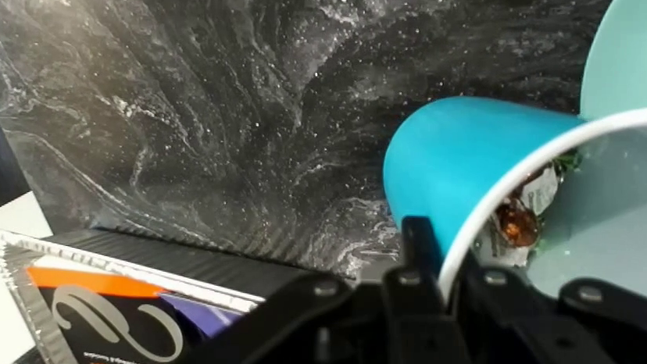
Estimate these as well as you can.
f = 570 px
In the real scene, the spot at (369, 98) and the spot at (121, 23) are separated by 21.1 cm, point to point.
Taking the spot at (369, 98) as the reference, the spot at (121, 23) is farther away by 8.3 cm.
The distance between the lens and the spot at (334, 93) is 36.4 cm.
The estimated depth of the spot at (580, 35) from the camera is 27.4 cm.
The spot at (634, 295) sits 12.1 cm from the camera.
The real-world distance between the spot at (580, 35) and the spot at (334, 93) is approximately 14.6 cm.
